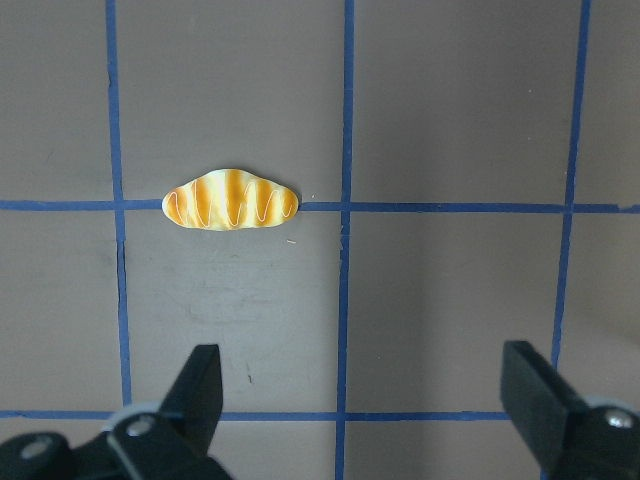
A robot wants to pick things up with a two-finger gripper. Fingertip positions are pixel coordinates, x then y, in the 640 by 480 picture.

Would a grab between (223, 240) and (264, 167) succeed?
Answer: Yes

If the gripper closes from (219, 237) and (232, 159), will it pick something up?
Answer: Yes

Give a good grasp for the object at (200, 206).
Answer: [[232, 159], [234, 237]]

